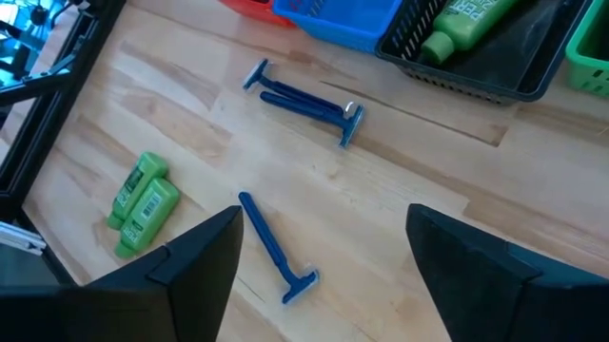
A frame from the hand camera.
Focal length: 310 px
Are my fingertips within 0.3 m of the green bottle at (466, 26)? Yep.
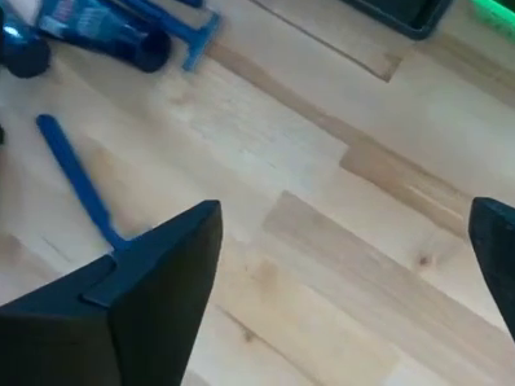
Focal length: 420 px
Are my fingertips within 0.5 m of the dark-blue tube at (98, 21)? Yep.
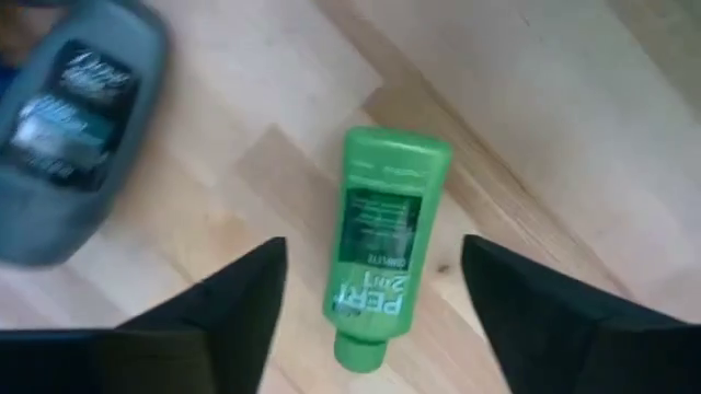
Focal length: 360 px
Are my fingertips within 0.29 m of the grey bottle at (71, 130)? Yep.
